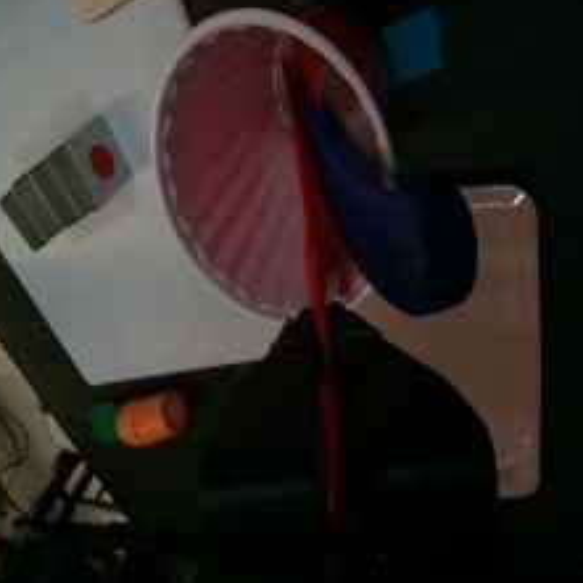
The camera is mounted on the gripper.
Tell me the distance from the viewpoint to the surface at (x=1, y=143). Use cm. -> Somewhere near 34.5 cm.
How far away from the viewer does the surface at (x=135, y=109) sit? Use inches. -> That's 11.5 in.
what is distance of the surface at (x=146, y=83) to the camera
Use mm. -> 279 mm, roughly.
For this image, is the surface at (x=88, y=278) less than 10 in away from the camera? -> no
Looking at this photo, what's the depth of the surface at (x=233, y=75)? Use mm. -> Estimated at 197 mm.
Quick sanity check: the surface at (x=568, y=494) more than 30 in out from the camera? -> no
